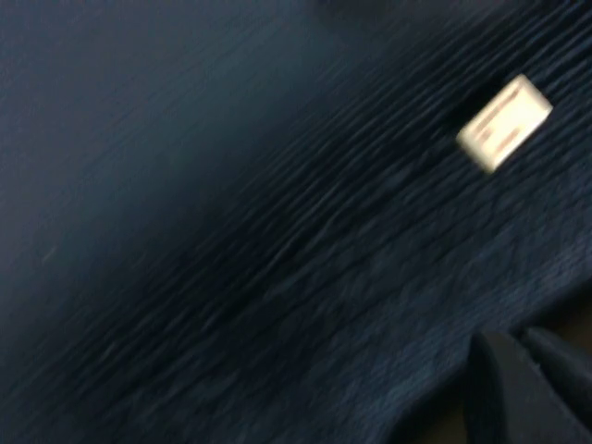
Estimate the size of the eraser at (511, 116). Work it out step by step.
True size ≈ 3.9 cm
Endpoints: (471, 157), (538, 90)
Size in pixels = √((538 − 471)² + (157 − 90)²) = 95 px
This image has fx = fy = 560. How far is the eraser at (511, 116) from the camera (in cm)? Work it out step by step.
Distance = focal length × true size / size in pixels = 560 × 3.9 / 95 = 23.0 cm
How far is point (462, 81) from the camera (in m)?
0.239
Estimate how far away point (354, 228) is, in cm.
24.2
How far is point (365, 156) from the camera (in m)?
0.241
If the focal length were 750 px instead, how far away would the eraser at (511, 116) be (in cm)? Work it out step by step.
Distance = focal length × true size / size in pixels = 750 × 3.9 / 95 = 30.8 cm
